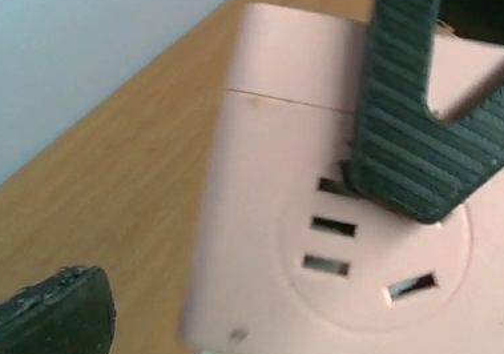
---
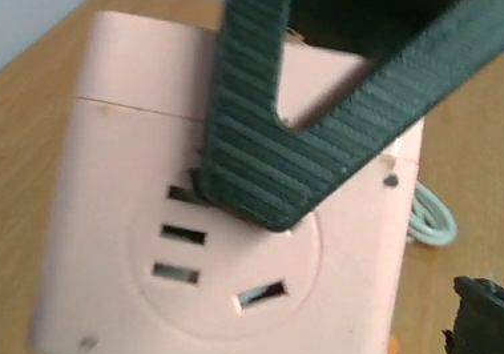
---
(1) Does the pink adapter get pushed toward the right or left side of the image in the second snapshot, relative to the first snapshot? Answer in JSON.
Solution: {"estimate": "left"}
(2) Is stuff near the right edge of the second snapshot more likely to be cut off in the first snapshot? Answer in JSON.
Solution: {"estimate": "yes"}
